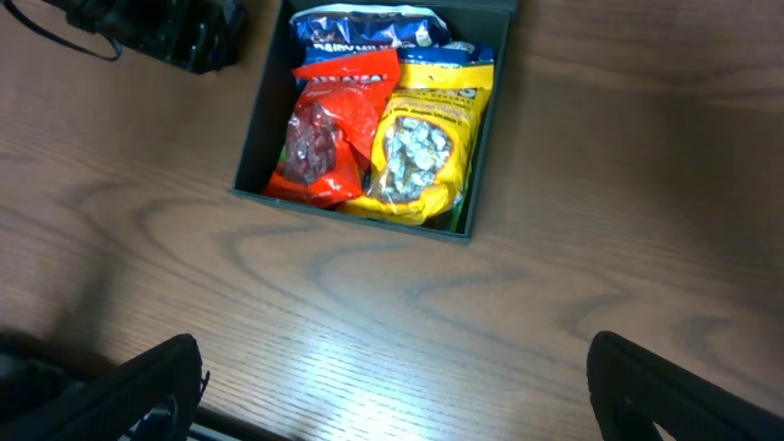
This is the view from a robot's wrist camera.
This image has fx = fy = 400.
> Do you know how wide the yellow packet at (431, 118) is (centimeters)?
approximately 8.2 centimeters
